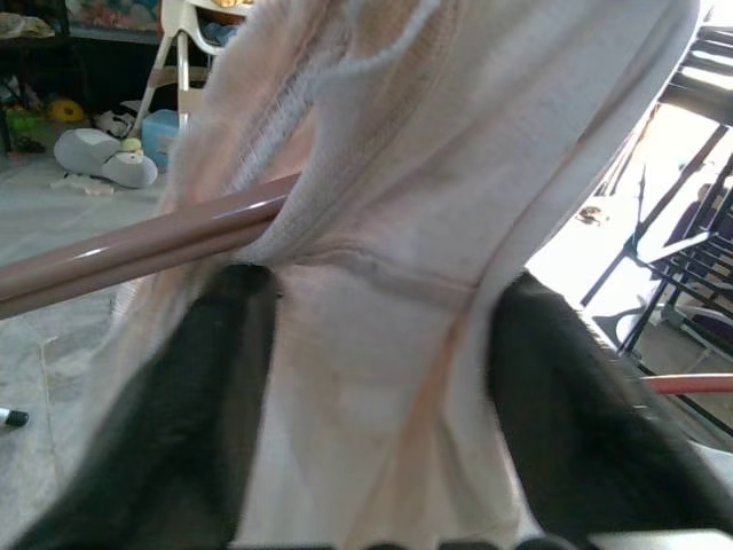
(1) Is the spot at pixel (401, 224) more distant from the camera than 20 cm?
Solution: No
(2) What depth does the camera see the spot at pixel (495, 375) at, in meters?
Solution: Approx. 0.088 m
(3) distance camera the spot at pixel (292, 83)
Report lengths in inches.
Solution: Approx. 3.2 in
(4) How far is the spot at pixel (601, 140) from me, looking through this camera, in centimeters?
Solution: Approx. 7.9 cm
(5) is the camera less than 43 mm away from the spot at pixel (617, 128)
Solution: No
